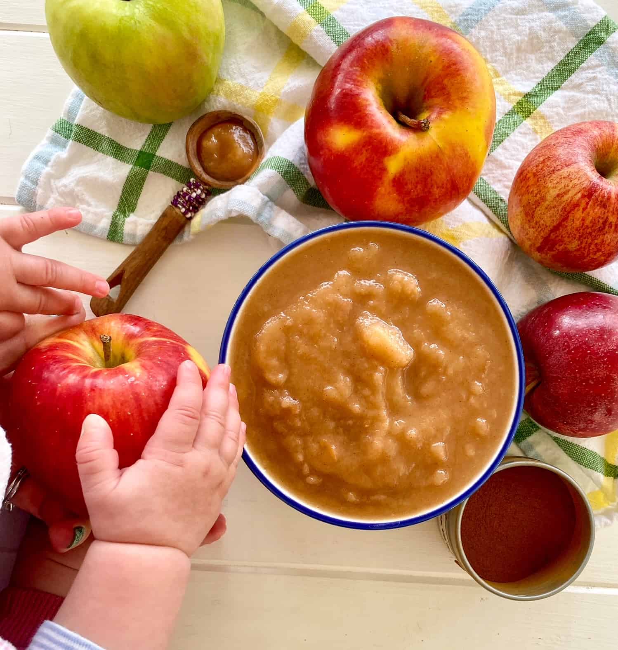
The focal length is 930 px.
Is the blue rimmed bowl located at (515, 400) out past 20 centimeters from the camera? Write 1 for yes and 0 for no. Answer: 1
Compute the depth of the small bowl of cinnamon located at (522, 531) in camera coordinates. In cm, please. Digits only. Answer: 44.0
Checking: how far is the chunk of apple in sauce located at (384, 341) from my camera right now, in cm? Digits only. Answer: 38.8
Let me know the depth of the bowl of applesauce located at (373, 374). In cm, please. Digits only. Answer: 38.9
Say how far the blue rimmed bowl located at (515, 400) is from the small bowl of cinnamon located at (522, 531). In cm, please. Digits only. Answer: 7.7
